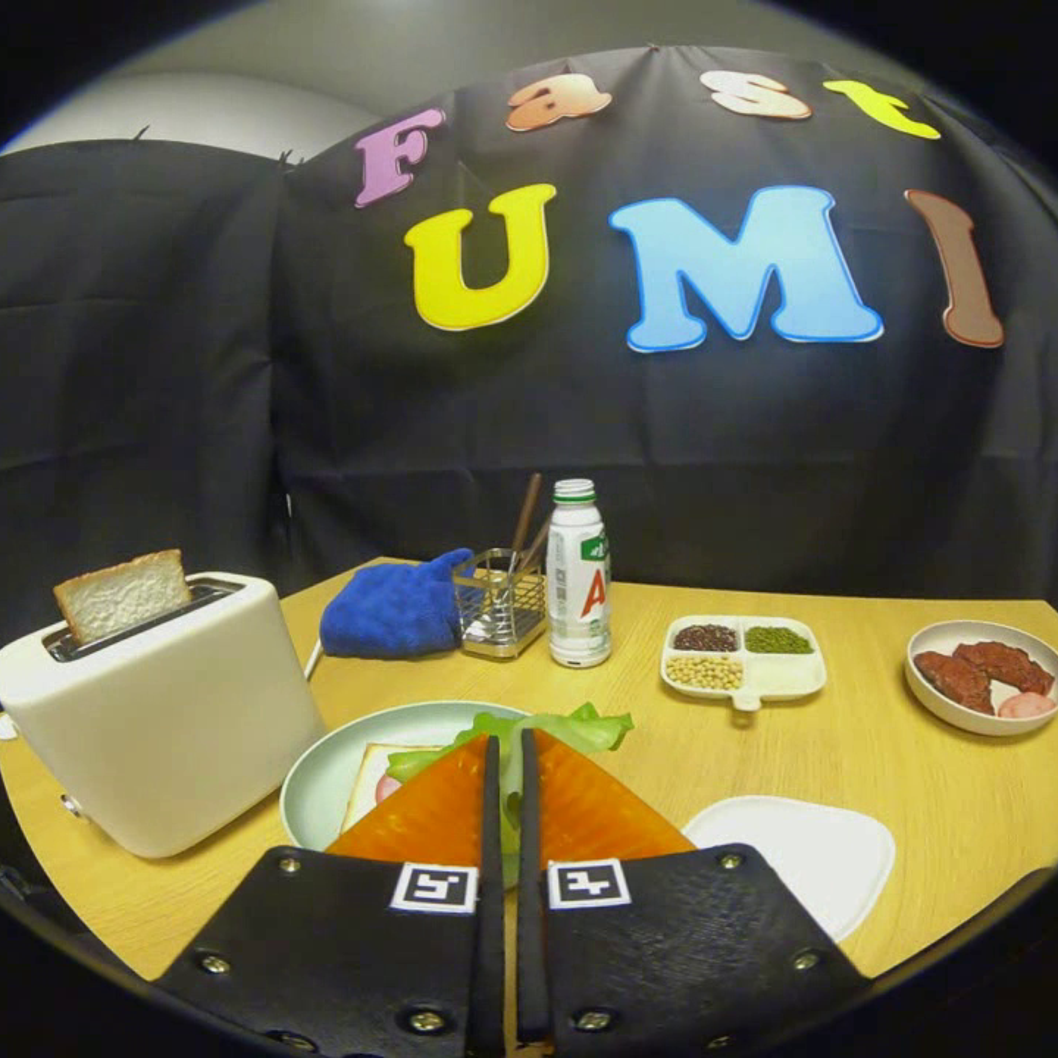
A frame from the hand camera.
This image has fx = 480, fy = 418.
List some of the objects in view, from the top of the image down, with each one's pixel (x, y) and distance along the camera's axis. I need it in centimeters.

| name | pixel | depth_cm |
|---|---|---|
| blue letter M | [786, 234] | 44.2 |
| white bottle | [578, 563] | 44.2 |
| metal wire basket | [501, 606] | 49.9 |
| blue cloth | [388, 610] | 50.9 |
| divided white tray | [766, 678] | 38.1 |
| bread slice | [373, 763] | 29.0 |
| light green plate | [315, 794] | 26.3 |
| bread slice | [434, 817] | 9.1 |

